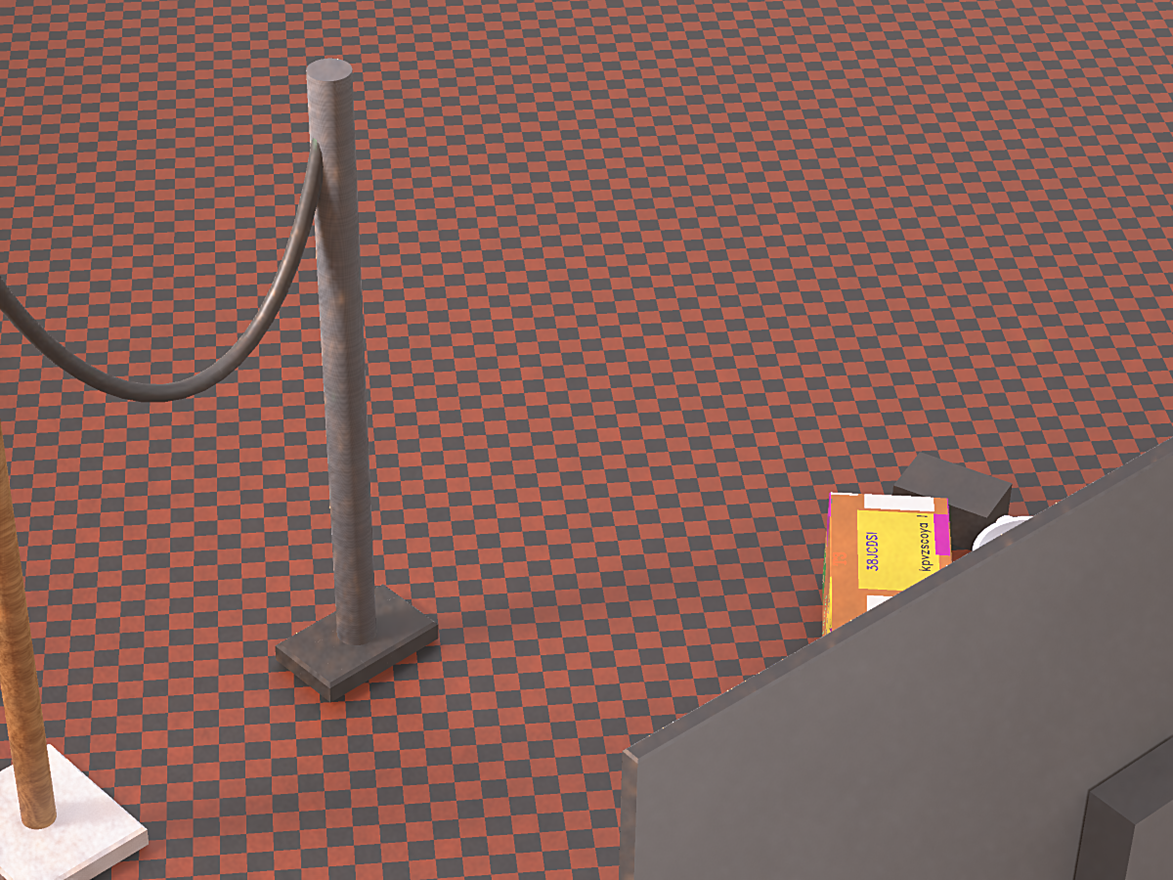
depth check: the spot at (870, 260) vs the block at (962, 493), which is farther Answer: the spot at (870, 260)
The spot at (382, 666) or the spot at (1100, 868): which one is farther away from the camera? Answer: the spot at (382, 666)
What's the z-distance of the spot at (1035, 131) from the camera (m)? Answer: roughly 2.13 meters
Is the spot at (1016, 519) further back in the scene than the spot at (653, 91)? Return a boolean. Answer: false
Is distance camera to the spot at (373, 282) smaller than 5 meters? Return a boolean. Answer: true
